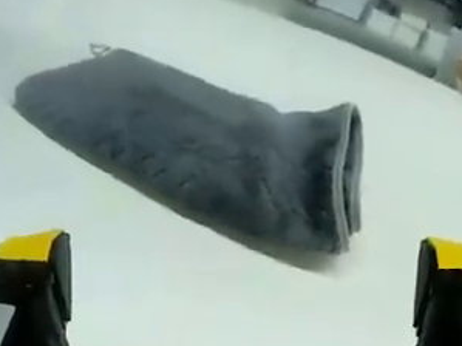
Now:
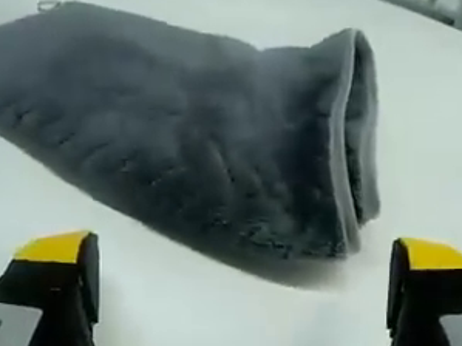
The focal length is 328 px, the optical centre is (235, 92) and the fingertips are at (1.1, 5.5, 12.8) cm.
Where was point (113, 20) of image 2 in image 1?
[163, 75]
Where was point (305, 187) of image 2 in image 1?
[316, 210]
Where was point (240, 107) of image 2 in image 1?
[272, 157]
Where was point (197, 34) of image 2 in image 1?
[233, 95]
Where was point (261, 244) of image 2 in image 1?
[291, 245]
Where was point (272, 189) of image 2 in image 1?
[296, 211]
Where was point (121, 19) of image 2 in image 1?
[169, 74]
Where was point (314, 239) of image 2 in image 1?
[322, 241]
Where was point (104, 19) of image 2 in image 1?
[155, 72]
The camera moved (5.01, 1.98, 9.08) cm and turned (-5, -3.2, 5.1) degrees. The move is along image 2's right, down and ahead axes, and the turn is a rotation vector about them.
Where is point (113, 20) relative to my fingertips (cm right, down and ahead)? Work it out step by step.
In image 1: (163, 75)
Lens distortion: too large to triangulate
Depth ≈ 29.1 cm
Right of the camera ≈ -11.5 cm
Down from the camera ≈ -6.8 cm
Offset = (right, down, depth) − fingertips = (-11.5, -6.8, 29.1) − (1.1, 5.5, 12.8) = (-12.6, -12.3, 16.3) cm
Is that point where the fingertips would close? no
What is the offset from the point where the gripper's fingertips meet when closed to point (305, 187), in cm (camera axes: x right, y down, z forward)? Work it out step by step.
In image 1: (316, 210)
Lens distortion: too large to triangulate
Depth ≈ 14.6 cm
Right of the camera ≈ 3.3 cm
Down from the camera ≈ 4.5 cm
Offset = (right, down, depth) − fingertips = (3.3, 4.5, 14.6) − (1.1, 5.5, 12.8) = (2.2, -1.0, 1.8) cm
Is that point where the fingertips would close? no
